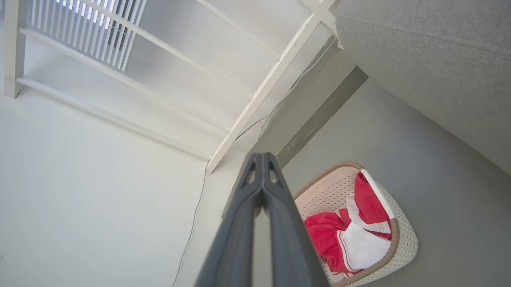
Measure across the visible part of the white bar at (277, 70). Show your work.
True size ≈ 83.0 cm
Edges: (208, 171), (316, 15)
Apparent size = √((316 - 208)² + (171 - 15)²) = 190 px
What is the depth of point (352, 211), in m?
0.461
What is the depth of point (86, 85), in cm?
82.2
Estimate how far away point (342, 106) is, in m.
0.721
